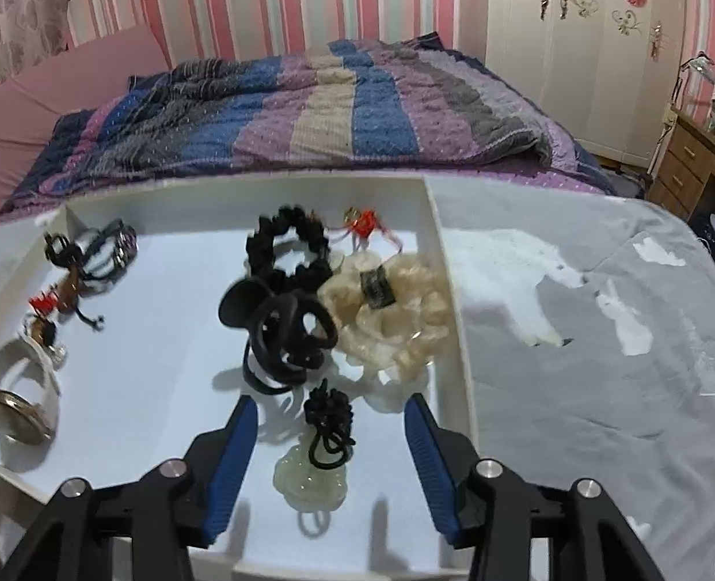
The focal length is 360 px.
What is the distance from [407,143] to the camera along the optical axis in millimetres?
836

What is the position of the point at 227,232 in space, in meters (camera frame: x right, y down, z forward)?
(-0.099, -0.045, 0.259)

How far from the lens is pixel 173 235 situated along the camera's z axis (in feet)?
0.851

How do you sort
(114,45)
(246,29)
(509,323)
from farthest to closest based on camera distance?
1. (246,29)
2. (114,45)
3. (509,323)

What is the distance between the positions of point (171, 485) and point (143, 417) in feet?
0.406

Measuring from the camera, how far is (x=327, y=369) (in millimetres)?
182

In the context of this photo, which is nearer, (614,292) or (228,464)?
(228,464)

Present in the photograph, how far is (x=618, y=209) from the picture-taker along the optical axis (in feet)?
0.958

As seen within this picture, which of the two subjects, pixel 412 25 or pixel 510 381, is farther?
pixel 412 25

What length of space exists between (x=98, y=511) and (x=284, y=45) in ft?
9.213

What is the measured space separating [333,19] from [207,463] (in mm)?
2743

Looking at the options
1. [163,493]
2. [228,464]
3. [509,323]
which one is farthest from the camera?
[509,323]

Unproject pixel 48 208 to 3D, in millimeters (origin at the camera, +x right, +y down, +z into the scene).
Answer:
(-1035, -298, 838)

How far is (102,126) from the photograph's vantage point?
107.0 centimetres

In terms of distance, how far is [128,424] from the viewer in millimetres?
154

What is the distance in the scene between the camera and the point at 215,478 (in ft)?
0.232

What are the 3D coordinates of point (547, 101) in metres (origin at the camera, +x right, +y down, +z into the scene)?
(1.234, -1.216, 1.805)

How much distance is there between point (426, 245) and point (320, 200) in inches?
3.38

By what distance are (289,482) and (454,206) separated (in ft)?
0.772

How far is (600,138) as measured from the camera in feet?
6.339

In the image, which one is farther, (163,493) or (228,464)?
(228,464)

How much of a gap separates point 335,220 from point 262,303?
115mm

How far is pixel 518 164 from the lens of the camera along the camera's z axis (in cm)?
84.4
